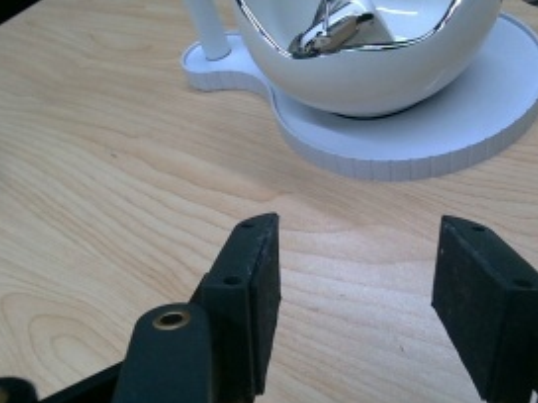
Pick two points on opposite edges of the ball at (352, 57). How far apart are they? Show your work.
True size ≈ 10.5 cm
Edges: (254, 57), (471, 57)
Size in the image = 471 − 254 = 217 px
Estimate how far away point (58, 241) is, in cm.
25.3
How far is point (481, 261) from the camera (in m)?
0.082
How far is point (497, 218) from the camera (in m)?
0.205
